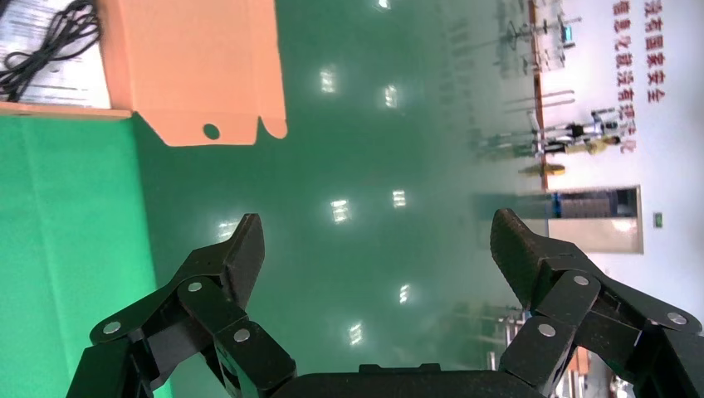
1. Is the surface at <309, 130> nearer to the camera than the surface at <21, 31>, or the other way round?
surface at <21, 31>
2. I'm trying to figure out if the surface at <62, 65> or the surface at <238, 28> is closer to the camera. Which?
surface at <62, 65>
3. From this vantage point, how far off is the surface at <39, 70>? Give it in meters.
0.375
4. In this photo, does the surface at <144, 288> lie less than 1m from the point the shot was taken from? Return a boolean.
True
5. Please report the distance between the lens and the surface at <123, 227>. Give it in meters.
0.426
